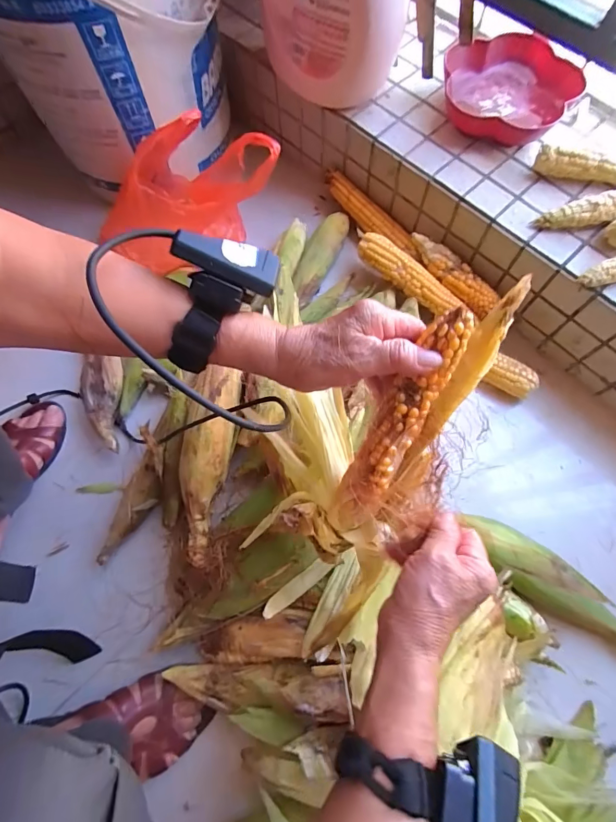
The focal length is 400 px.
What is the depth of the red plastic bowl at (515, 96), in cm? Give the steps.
Edges: (444, 89), (585, 89)
True size ≈ 19.0 cm
Size in pixels = 585 - 444 = 141 px
Depth = focal length * true size / size in pixels = 400 * 19.0 / 141 = 53.9 cm
